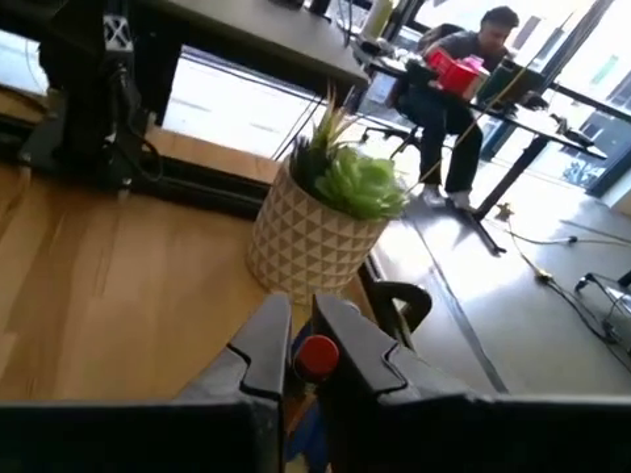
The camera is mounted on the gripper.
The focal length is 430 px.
> Figure out the length of the potted plant. Give it in cm. No need to be exact.
approximately 17 cm
> need width of the potted plant
Give it in cm. No need to be exact.
approximately 12 cm
> Tell me the distance from the viewpoint to the potted plant. Give it in cm. No need to be exact.
approximately 40 cm
